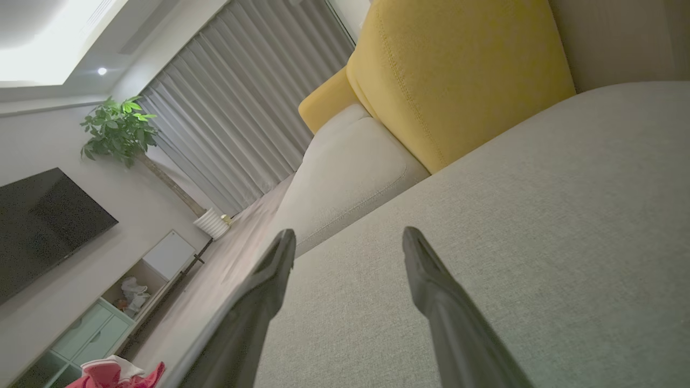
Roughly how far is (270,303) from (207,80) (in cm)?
424.0

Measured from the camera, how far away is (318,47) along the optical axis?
3.313 metres

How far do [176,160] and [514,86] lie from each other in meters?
4.528

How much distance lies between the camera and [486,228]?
27.2 centimetres

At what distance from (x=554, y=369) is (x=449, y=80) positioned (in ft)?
1.561

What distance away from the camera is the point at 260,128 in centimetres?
374.5

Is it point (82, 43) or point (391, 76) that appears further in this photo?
point (82, 43)

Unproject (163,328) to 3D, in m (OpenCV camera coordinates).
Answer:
(-1.425, 0.886, 2.036)

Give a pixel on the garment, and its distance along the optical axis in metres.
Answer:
(116, 374), 0.452 metres

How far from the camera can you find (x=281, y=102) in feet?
11.808

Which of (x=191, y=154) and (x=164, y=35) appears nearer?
(x=164, y=35)

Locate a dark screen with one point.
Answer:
[43,226]

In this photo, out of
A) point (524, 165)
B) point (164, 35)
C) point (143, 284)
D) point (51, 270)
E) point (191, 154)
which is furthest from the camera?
point (191, 154)

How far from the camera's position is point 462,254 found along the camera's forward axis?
0.263 meters

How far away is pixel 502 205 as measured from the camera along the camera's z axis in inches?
11.22

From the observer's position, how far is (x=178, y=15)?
308.9 cm

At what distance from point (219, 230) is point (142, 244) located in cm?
90.1

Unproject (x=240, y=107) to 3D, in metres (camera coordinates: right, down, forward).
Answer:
(-1.434, -1.483, 3.619)

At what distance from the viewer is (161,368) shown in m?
0.499

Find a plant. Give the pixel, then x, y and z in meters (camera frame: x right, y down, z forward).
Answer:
(118, 130), at (-2.577, -0.970, 2.929)
